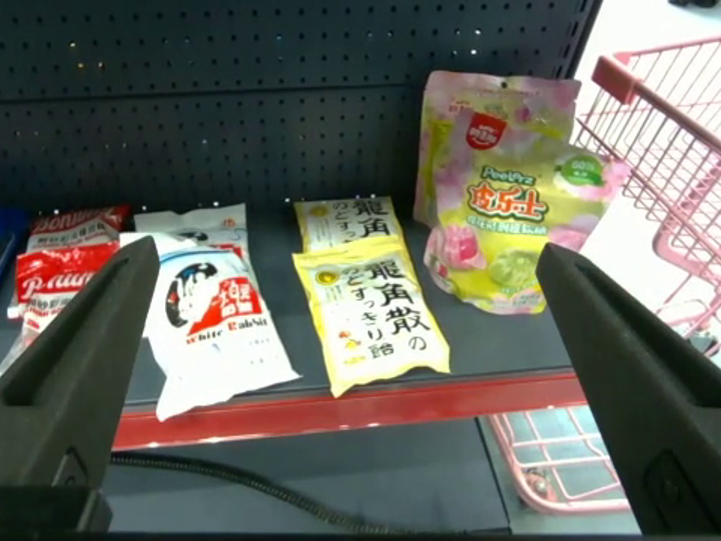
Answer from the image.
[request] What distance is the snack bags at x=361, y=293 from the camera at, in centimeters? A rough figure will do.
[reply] The camera is 53 cm from the snack bags at x=361, y=293.
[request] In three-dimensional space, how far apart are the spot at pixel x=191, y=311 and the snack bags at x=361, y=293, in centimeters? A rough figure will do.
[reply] Somewhere around 17 cm.
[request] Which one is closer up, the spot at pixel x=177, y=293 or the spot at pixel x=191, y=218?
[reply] The spot at pixel x=177, y=293 sits closer.
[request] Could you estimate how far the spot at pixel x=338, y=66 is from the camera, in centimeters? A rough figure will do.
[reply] The depth is 53 cm.
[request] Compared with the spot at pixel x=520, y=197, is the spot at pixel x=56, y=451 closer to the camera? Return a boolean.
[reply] True
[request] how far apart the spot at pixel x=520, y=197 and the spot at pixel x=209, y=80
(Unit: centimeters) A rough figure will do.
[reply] approx 34 cm
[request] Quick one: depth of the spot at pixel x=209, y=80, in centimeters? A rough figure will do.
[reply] 51 cm from the camera.
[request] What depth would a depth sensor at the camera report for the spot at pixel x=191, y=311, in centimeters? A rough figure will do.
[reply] Looks like 47 cm.
